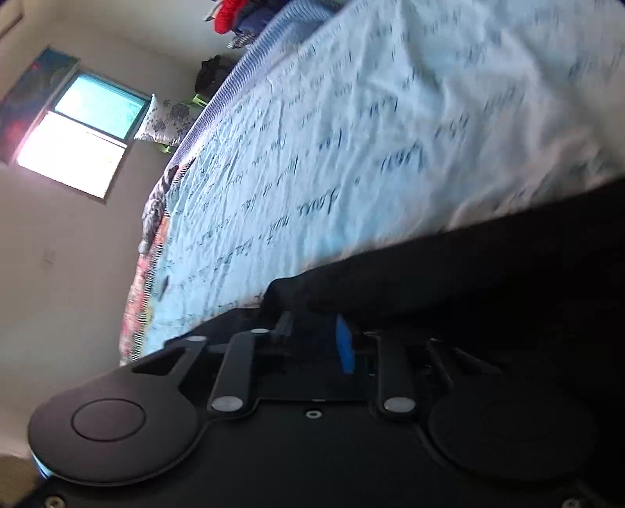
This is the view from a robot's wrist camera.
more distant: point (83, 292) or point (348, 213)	Point (83, 292)
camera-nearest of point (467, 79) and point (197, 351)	Point (197, 351)
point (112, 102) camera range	189.2 centimeters
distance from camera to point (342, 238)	20.6 centimeters
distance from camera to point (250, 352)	7.9 centimeters
